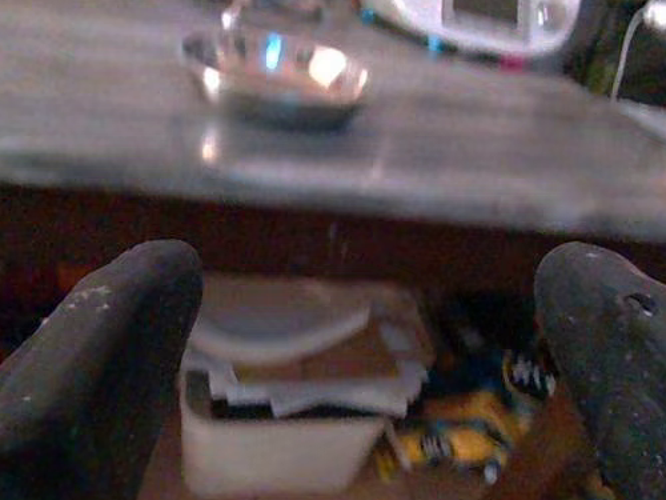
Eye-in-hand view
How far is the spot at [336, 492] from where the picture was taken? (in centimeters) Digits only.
89.7
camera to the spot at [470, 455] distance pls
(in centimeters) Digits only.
85.3
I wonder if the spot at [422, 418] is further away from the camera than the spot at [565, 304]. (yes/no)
yes
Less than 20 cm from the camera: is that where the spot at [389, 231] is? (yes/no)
no
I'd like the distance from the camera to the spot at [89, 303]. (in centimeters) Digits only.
7.1
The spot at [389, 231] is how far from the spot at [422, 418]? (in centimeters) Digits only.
62.9
